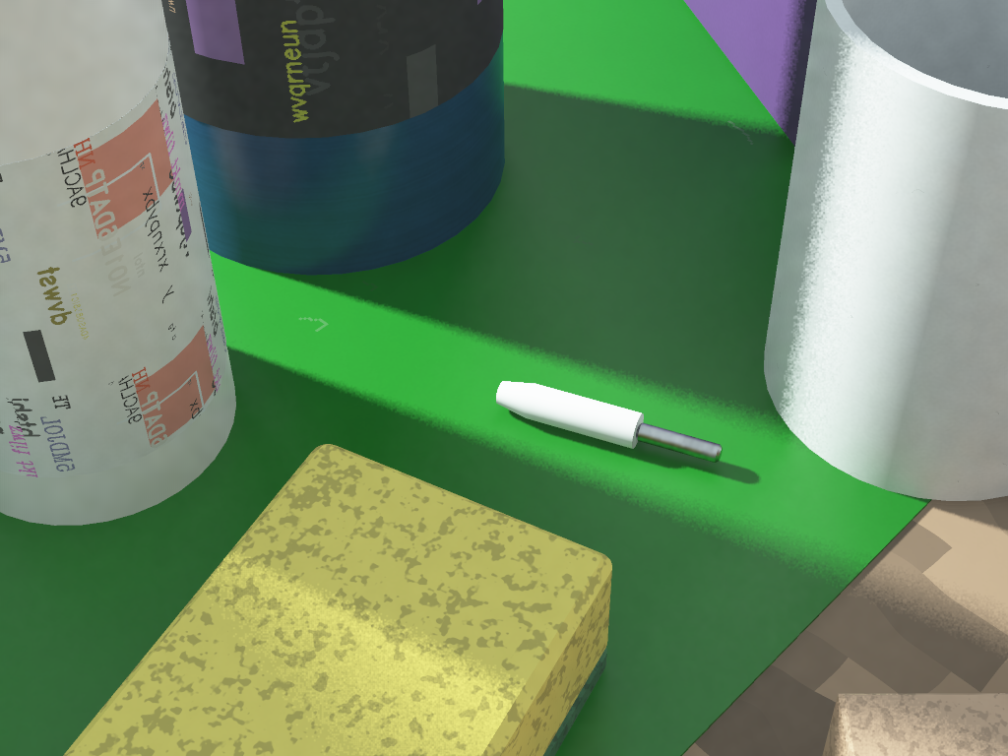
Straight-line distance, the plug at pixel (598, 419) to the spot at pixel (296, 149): 4 in.
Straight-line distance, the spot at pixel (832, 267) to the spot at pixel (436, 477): 4 in.
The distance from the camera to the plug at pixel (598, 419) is 13 in.
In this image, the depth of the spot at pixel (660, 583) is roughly 12 in.
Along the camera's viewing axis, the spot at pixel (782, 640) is 12 in out.
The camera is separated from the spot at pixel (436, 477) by 13 in.
